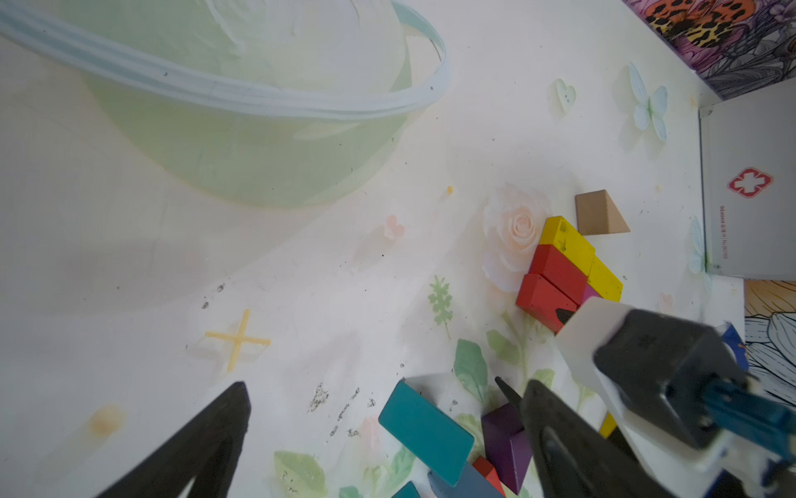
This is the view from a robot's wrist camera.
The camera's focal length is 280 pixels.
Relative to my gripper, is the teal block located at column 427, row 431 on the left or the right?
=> right
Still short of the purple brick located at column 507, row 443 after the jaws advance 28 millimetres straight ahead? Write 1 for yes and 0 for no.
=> 1
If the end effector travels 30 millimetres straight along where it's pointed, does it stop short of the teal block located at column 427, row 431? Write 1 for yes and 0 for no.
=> 1
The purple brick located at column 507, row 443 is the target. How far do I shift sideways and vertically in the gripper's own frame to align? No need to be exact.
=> right by 87 millimetres; down by 130 millimetres
